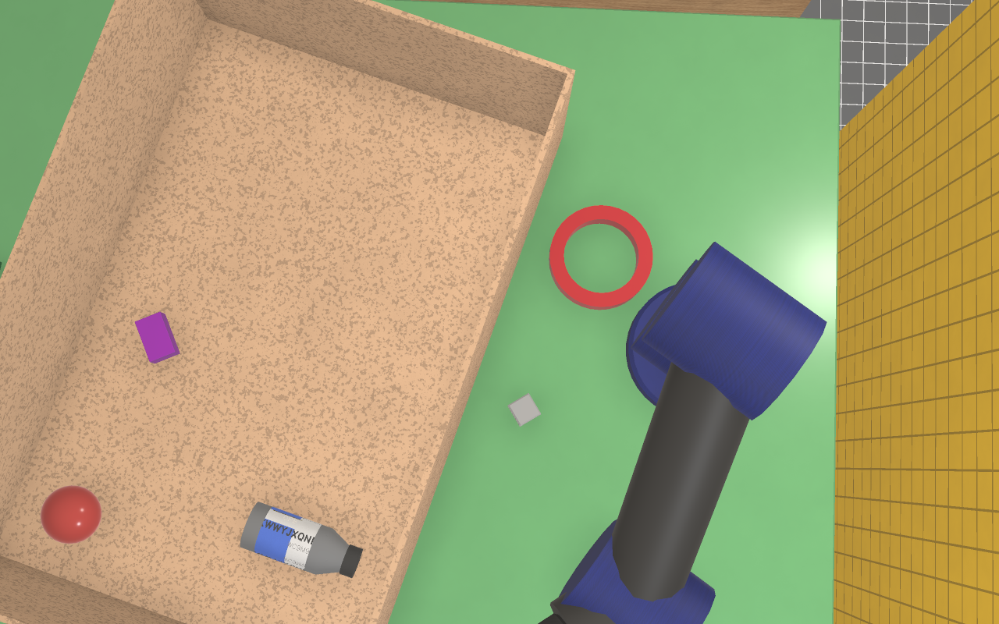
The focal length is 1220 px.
**need distance the block at 157,337 to the bottle at 298,542
[feet]**
0.8 feet.

**dist the ball at 71,514 to the point at 16,386 in feet?**
0.4 feet.

**distance camera the point at 264,311
[feet]**
4.1 feet.

**I'd like the distance from the camera to the bottle at 298,542. [feet]**
3.9 feet.

**how far away is the point at 744,254 from the camera in this shot
[feet]**
4.1 feet.

**What is the depth value of the block at 157,337 in feet?**
4.0 feet.

**Quick check: how far is the point at 527,354 from the point at 264,311 in feet?**
0.9 feet.

